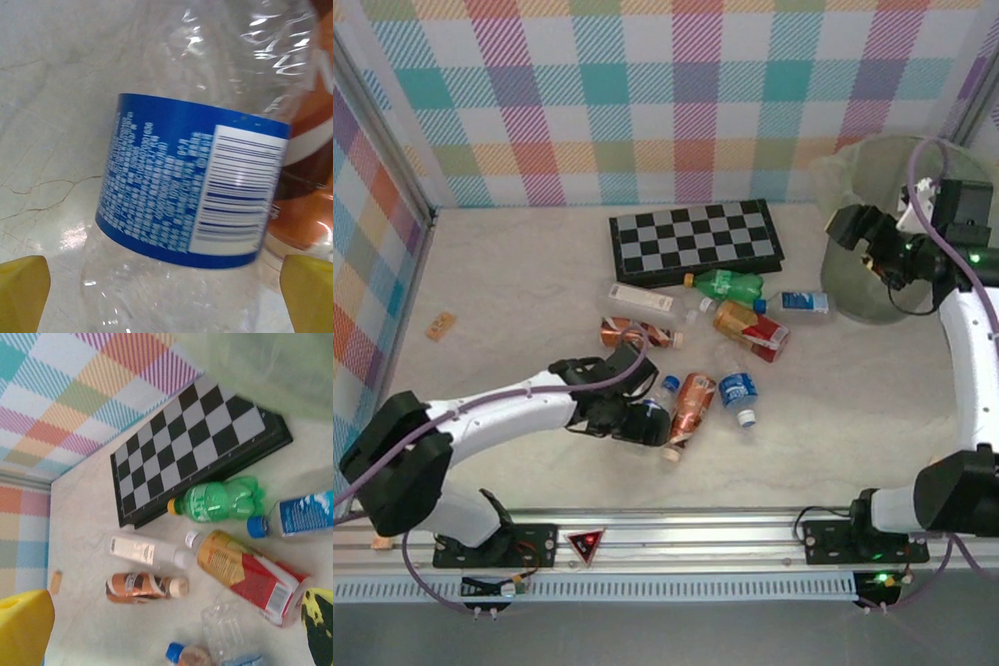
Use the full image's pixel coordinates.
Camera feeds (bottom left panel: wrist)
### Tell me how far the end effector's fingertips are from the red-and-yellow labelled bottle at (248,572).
256 millimetres

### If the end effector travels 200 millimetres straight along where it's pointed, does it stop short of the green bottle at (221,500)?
Yep

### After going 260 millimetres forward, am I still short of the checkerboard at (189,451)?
Yep

